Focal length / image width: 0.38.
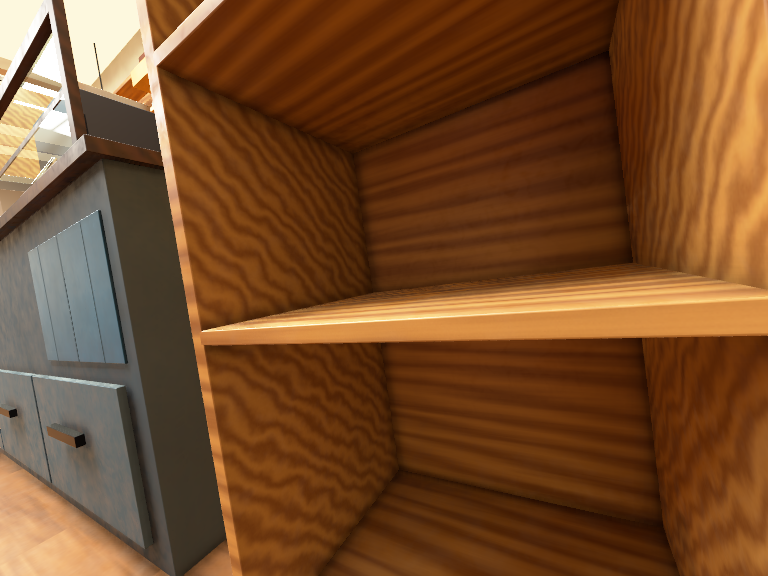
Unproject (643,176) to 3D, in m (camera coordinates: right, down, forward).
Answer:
(0.354, -0.152, 0.427)

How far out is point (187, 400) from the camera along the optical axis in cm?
76.3

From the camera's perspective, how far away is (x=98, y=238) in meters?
0.71

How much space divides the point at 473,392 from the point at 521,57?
676mm

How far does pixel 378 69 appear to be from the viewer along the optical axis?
0.51m

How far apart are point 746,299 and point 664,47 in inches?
10.79

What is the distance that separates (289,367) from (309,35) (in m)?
0.52

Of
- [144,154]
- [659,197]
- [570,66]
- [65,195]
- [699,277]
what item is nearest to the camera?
[699,277]

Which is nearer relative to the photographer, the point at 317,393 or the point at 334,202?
the point at 317,393

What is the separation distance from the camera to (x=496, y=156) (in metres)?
0.66

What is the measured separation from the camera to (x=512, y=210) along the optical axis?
65.8 centimetres

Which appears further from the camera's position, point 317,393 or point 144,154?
point 144,154

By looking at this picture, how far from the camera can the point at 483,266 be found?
70.0 cm

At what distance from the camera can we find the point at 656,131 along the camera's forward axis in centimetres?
35.1

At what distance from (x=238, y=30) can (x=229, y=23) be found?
1.3 cm

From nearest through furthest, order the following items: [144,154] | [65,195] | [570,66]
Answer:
[570,66]
[144,154]
[65,195]

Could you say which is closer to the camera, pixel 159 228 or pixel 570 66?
pixel 570 66

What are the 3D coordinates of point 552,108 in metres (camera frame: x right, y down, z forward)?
(0.325, -0.346, 0.604)

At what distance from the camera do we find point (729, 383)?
0.25 metres

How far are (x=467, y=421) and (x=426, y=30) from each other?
0.77 m

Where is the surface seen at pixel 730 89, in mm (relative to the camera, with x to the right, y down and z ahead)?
(220, -126, 199)

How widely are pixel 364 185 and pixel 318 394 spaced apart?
0.53 meters

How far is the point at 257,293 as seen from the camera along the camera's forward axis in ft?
1.78
